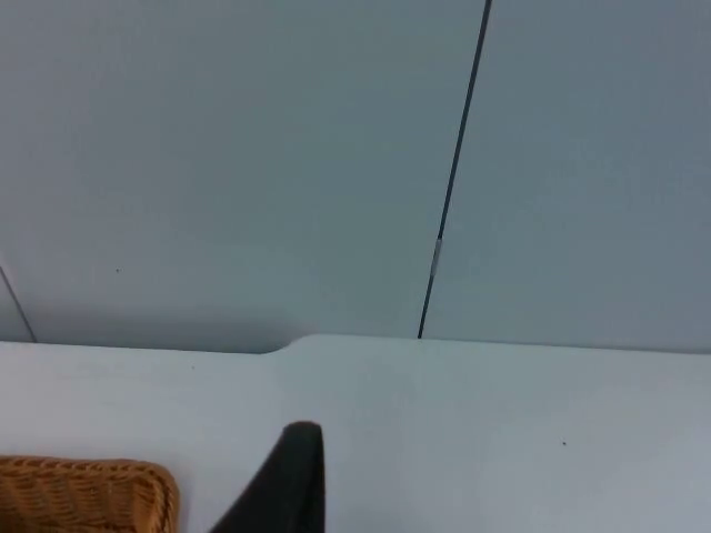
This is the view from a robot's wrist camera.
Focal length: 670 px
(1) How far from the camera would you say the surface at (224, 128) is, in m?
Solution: 0.505m
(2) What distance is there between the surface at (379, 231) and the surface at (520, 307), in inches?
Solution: 6.8in
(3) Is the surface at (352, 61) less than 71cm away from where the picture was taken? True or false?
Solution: True
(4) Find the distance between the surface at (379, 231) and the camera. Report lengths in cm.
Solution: 58.3cm
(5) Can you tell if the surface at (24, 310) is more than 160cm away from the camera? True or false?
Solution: False
